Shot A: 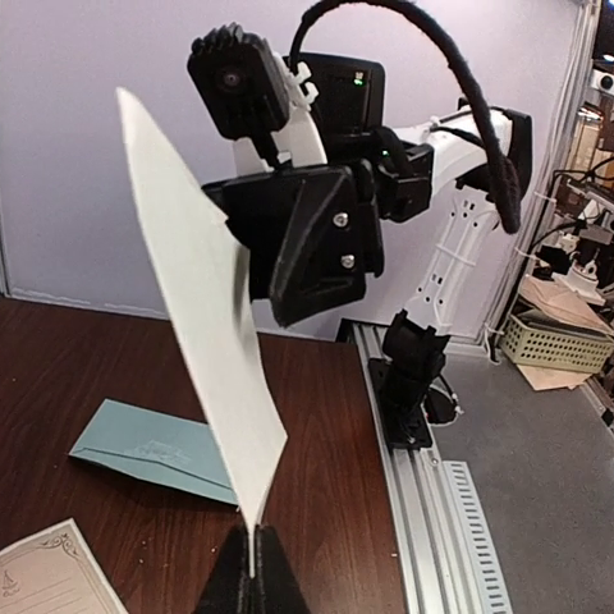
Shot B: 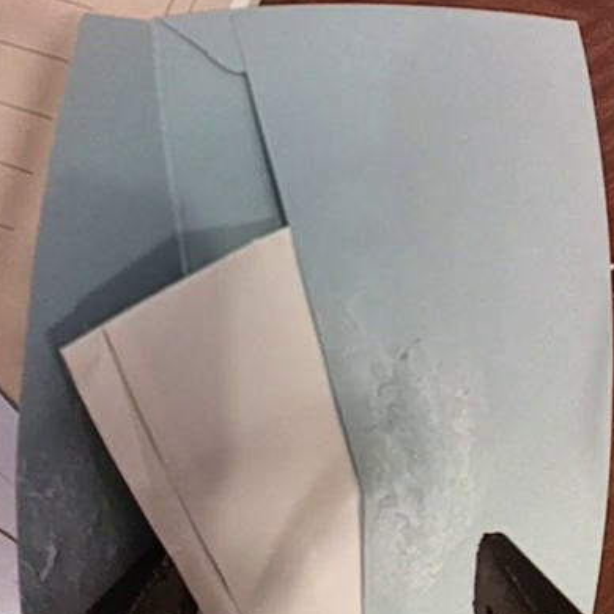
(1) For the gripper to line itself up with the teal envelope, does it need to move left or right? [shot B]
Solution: right
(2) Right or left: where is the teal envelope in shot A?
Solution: left
